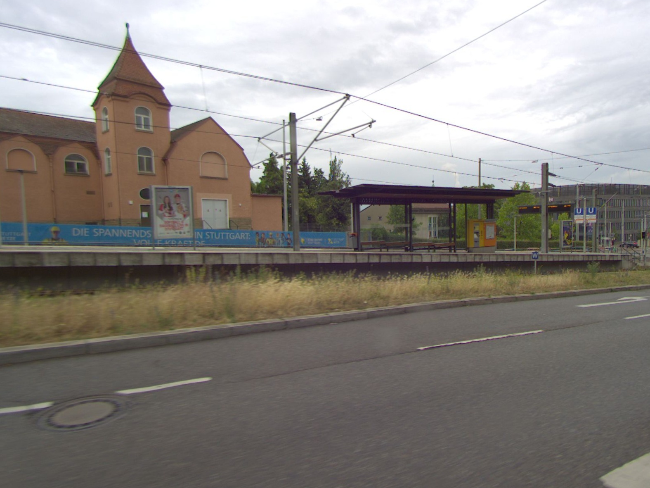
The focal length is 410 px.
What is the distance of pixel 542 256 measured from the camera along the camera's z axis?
2328cm

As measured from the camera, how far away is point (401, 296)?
999 centimetres

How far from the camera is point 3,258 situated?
1114 centimetres

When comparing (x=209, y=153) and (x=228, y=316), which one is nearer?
(x=228, y=316)

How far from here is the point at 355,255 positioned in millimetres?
16513

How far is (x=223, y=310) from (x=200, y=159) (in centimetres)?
3781

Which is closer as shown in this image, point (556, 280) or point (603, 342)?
point (603, 342)

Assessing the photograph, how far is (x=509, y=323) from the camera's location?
747cm

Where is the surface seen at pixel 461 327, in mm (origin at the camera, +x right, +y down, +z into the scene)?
(2512, 1471, 7283)

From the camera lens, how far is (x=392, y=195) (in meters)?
20.3

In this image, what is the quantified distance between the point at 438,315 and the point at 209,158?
38940 mm

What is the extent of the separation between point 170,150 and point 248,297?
1415 inches

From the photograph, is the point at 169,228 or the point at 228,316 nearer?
the point at 228,316

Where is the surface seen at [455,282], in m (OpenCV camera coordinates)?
(3.95, 1.10, 11.97)

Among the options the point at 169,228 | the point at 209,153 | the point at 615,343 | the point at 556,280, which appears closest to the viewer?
the point at 615,343

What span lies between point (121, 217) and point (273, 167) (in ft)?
102

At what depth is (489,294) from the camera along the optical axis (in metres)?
11.0

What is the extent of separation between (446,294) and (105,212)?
37931 mm

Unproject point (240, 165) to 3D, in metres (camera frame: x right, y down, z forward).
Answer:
(-9.27, -8.27, 45.75)

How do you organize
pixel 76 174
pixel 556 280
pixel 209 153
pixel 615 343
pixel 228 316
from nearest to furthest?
pixel 615 343 < pixel 228 316 < pixel 556 280 < pixel 76 174 < pixel 209 153

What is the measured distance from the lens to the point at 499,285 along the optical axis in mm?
12605

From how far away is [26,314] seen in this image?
618cm

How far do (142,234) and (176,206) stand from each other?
18902 mm
